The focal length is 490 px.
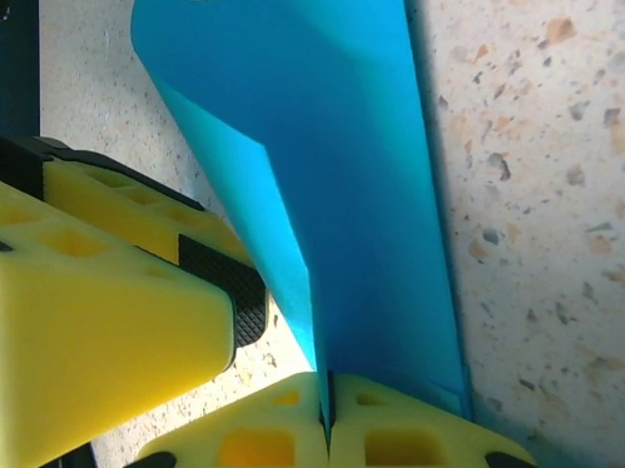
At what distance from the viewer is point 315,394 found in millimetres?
80

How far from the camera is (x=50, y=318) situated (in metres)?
0.072

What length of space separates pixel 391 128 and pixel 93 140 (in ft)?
0.923

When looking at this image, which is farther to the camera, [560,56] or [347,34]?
[347,34]

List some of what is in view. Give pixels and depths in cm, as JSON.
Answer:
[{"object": "sheet", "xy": [346, 152], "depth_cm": 9.6}]

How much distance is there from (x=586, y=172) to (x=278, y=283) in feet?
0.206

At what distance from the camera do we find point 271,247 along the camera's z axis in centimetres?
10.4

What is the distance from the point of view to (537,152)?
0.218 ft

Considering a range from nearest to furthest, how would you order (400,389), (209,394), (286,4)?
(400,389), (286,4), (209,394)

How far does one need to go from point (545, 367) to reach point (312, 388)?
36 mm

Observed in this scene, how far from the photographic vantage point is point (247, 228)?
10.8 cm

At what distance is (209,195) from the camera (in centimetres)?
16.2

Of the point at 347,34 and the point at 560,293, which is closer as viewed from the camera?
the point at 560,293

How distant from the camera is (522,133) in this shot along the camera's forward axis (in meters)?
0.068

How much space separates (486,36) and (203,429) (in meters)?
0.070

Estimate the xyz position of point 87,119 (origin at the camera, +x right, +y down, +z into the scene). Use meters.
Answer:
(-0.153, -0.078, 0.333)

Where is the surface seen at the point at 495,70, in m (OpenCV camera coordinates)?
(0.027, -0.024, 0.071)

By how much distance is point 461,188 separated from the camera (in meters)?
0.078
